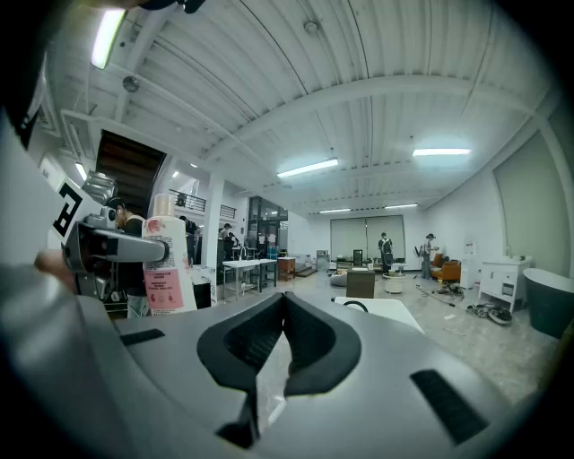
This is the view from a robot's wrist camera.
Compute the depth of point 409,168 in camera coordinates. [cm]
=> 207.7 centimeters
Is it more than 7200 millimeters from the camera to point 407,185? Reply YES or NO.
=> NO
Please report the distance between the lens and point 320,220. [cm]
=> 576.5 centimeters
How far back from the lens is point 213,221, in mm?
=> 2387 millimeters
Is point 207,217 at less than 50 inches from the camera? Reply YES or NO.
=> NO
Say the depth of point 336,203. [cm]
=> 473.7 centimeters
